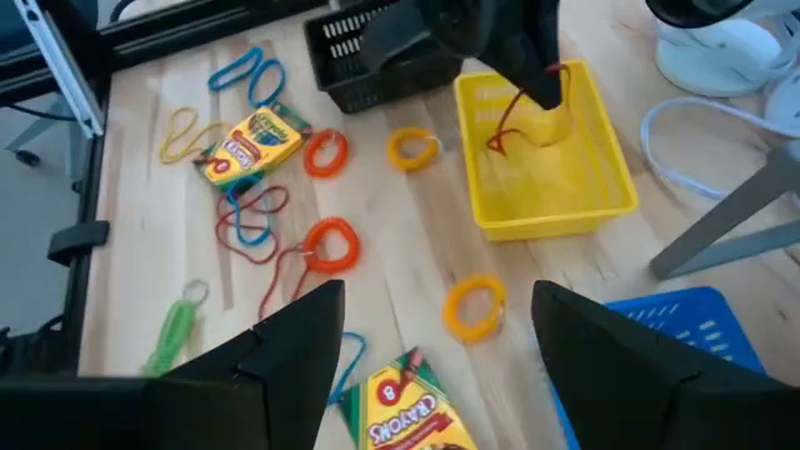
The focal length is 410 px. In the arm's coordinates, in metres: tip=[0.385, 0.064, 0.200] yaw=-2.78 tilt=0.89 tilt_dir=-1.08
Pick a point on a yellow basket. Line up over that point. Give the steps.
Yellow basket: at (548, 191)
Going straight down, the gripper lands at: (461, 397)
Offset right in the image ≈ 0.088 m
Offset up in the image ≈ 0.165 m
Image right, in the arm's axes = (cos(yaw), sin(yaw)) = (cos(-2.78), sin(-2.78)) = (-0.935, -0.354)
Image up, in the arm's axes = (-sin(yaw), cos(yaw)) = (0.354, -0.935)
Move = offset right × image right + offset up × image up = 0.088 × (-0.935, -0.354) + 0.165 × (0.354, -0.935) = (-0.024, -0.185) m
Goal = tip + move = (0.385, 0.064) + (-0.024, -0.185) = (0.361, -0.121) m
Distance to move = √((-0.024)² + (-0.185)²) = 0.187 m
Lined up before moving (within 0.02 m)? 0.187 ≥ 0.02, so no
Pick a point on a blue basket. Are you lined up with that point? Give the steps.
Blue basket: at (688, 313)
Going straight down, the gripper lands at: (461, 397)
Offset right in the image ≈ 0.149 m
Offset up in the image ≈ 0.042 m
Image right, in the arm's axes = (cos(yaw), sin(yaw)) = (cos(-2.78), sin(-2.78)) = (-0.935, -0.354)
Image up, in the arm's axes = (-sin(yaw), cos(yaw)) = (0.354, -0.935)
Move = offset right × image right + offset up × image up = 0.149 × (-0.935, -0.354) + 0.042 × (0.354, -0.935) = (-0.124, -0.092) m
Goal = tip + move = (0.385, 0.064) + (-0.124, -0.092) = (0.261, -0.028) m
Distance to move = √((-0.124)² + (-0.092)²) = 0.154 m
Lined up (within 0.02 m)? 0.154 ≥ 0.02, so no
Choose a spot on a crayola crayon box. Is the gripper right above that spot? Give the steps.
Crayola crayon box: at (263, 141)
Going straight down, the gripper lands at: (461, 397)
Offset right in the image ≈ -0.186 m
Offset up in the image ≈ 0.248 m
Image right, in the arm's axes = (cos(yaw), sin(yaw)) = (cos(-2.78), sin(-2.78)) = (-0.935, -0.354)
Image up, in the arm's axes = (-sin(yaw), cos(yaw)) = (0.354, -0.935)
Move = offset right × image right + offset up × image up = -0.186 × (-0.935, -0.354) + 0.248 × (0.354, -0.935) = (0.262, -0.166) m
Goal = tip + move = (0.385, 0.064) + (0.262, -0.166) = (0.647, -0.102) m
Distance to move = √(0.262² + (-0.166)²) = 0.310 m
Lined up (within 0.02 m)? 0.310 ≥ 0.02, so no
